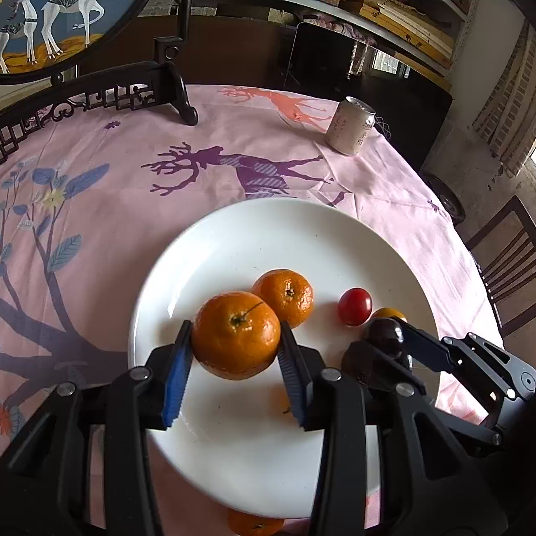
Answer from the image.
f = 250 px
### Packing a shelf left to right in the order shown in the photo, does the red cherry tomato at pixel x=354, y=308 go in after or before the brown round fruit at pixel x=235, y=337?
after

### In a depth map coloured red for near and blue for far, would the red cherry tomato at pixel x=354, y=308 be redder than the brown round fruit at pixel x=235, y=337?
no

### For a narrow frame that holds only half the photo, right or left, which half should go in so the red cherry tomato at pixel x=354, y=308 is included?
right

